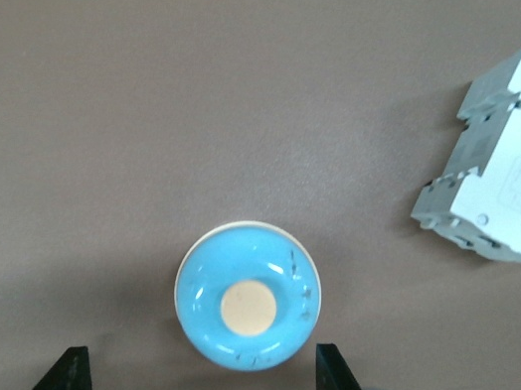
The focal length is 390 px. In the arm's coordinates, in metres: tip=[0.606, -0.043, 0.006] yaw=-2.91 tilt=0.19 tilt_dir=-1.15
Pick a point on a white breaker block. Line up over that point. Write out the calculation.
White breaker block: pixel (494, 172)
Going straight down, the gripper lands at: (202, 352)
Gap right in the picture: about 0.113 m
Gap up in the picture: about 0.072 m
Picture right, in the arm's axes = (cos(yaw), sin(yaw)) = (cos(-2.91), sin(-2.91)) = (-0.973, -0.230)
Picture up, in the arm's axes = (-sin(yaw), cos(yaw)) = (0.230, -0.973)
Move = gap right * picture right + gap up * picture up = 0.113 * (-0.973, -0.230) + 0.072 * (0.230, -0.973) = (-0.093, -0.096) m
Goal = tip + move = (0.606, -0.043) + (-0.093, -0.096) = (0.513, -0.139) m
Length of the move = sqrt((-0.093)^2 + (-0.096)^2) = 0.134 m
Lined up already (within 0.02 m)? 0.134 >= 0.02, so no
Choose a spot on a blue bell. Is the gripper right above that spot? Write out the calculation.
Blue bell: pixel (246, 309)
Going straight down, the gripper lands at: (202, 352)
Gap right in the picture: about 0.019 m
Gap up in the picture: about 0.022 m
Picture right, in the arm's axes = (cos(yaw), sin(yaw)) = (cos(-2.91), sin(-2.91)) = (-0.973, -0.230)
Picture up, in the arm's axes = (-sin(yaw), cos(yaw)) = (0.230, -0.973)
Move = gap right * picture right + gap up * picture up = 0.019 * (-0.973, -0.230) + 0.022 * (0.230, -0.973) = (-0.013, -0.026) m
Goal = tip + move = (0.606, -0.043) + (-0.013, -0.026) = (0.593, -0.069) m
Length of the move = sqrt((-0.013)^2 + (-0.026)^2) = 0.029 m
Lined up (within 0.02 m)? 0.029 >= 0.02, so no
